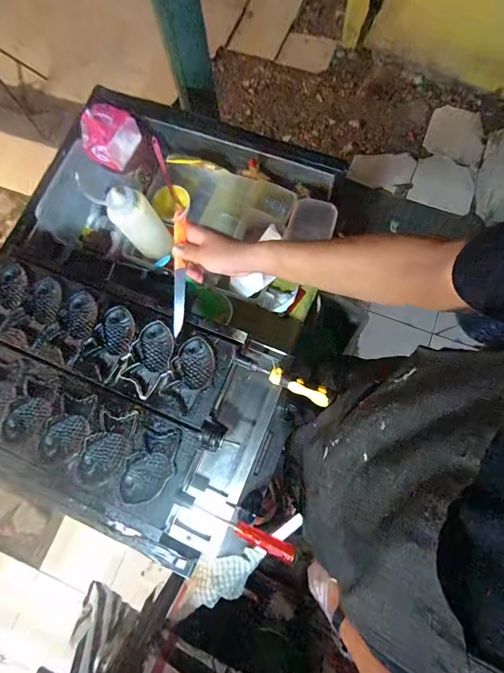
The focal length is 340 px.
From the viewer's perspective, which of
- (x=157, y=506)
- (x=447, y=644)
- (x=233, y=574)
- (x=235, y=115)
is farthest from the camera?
(x=235, y=115)

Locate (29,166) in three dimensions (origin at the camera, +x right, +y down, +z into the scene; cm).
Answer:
(-121.0, -92.6, 185.1)

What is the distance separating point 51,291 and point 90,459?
12.33 inches

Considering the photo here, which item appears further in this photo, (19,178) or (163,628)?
(19,178)

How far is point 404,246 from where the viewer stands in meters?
0.42

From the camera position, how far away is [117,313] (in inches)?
24.19

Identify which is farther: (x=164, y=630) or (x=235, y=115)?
(x=235, y=115)

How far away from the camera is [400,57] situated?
1682 mm

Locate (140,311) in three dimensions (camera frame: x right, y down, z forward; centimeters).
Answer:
(-20.3, -4.5, 61.7)

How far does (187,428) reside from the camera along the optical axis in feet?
1.82

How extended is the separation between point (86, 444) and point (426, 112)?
6.854ft

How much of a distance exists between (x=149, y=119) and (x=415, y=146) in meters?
1.37

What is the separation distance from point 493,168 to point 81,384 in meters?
2.01

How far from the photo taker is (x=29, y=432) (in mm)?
571

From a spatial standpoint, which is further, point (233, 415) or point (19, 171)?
point (19, 171)

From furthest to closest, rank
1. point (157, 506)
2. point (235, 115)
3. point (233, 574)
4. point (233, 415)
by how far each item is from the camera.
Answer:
point (235, 115)
point (233, 574)
point (233, 415)
point (157, 506)

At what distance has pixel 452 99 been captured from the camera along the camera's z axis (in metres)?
1.68

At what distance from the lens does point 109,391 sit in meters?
0.57

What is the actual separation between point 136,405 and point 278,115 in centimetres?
165.8

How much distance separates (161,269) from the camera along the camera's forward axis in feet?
2.34

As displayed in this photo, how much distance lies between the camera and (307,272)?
1.600 ft

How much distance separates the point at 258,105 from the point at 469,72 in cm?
102.3

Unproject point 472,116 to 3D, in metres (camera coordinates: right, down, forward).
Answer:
(1.080, -1.078, 1.662)
